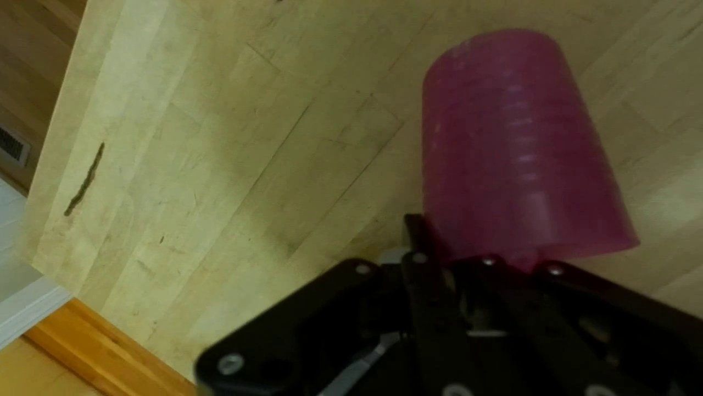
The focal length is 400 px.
Operator: Compare the depth of the spot at (659, 24) and the spot at (318, 74); which is closer to the camera?
Robot: the spot at (659, 24)
Operator: distance the spot at (20, 176) and the spot at (139, 340)
(in m)
Robot: 1.821 m
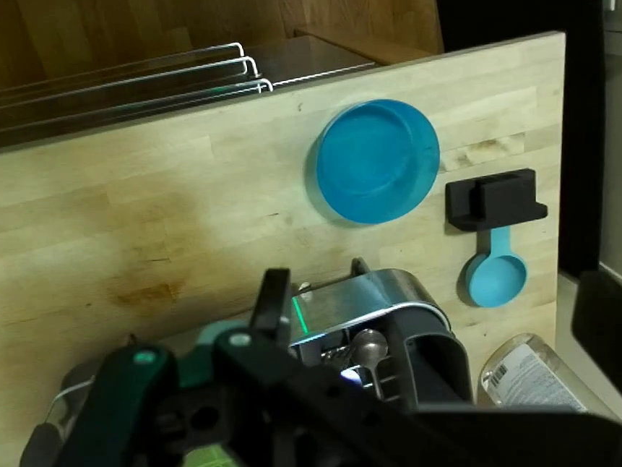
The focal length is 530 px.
Operator: Compare the depth of the spot at (132, 369) and the spot at (354, 256); which is closer to the camera?
Robot: the spot at (132, 369)
Operator: distance the spot at (599, 319) and the spot at (152, 381)
(in m)
Robot: 0.117 m
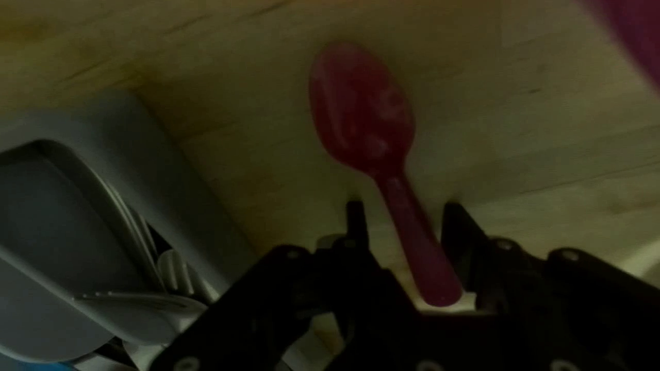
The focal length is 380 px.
Operator: Compare the depth of the spot at (367, 204) and the spot at (110, 181); which is closer to the camera?
Robot: the spot at (110, 181)
Operator: distance the spot at (628, 183) and the spot at (110, 181)
(in m)
Robot: 0.189 m
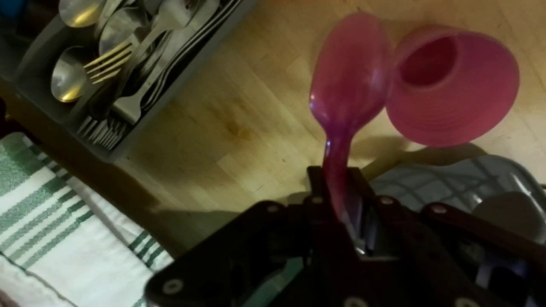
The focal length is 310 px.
Operator: distance the spot at (222, 149) and the spot at (152, 53)
(in m)
Robot: 0.127 m
